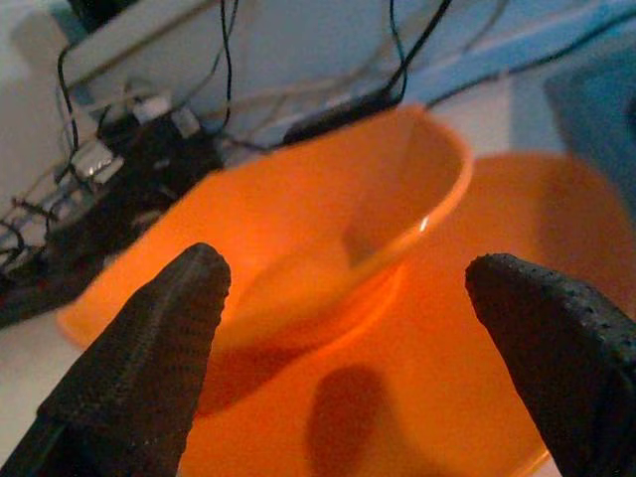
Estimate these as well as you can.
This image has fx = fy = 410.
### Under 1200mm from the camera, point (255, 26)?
Yes.

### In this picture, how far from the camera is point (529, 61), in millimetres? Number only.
414

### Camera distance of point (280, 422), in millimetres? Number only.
164

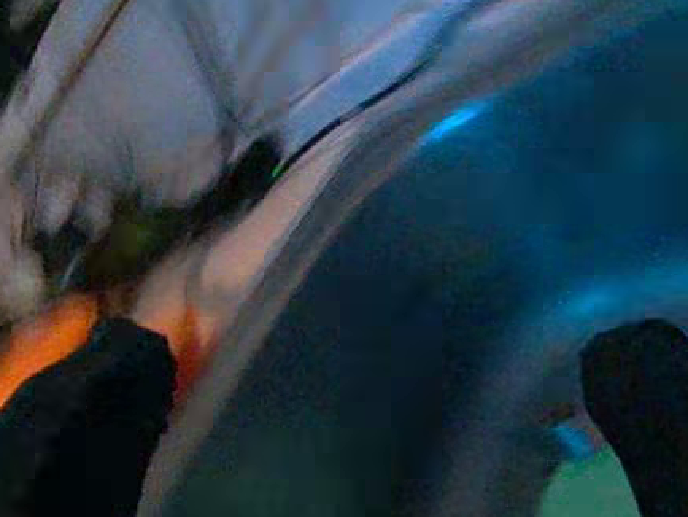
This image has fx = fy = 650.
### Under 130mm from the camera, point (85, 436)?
Yes.

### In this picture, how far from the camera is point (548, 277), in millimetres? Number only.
398

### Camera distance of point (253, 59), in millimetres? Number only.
548

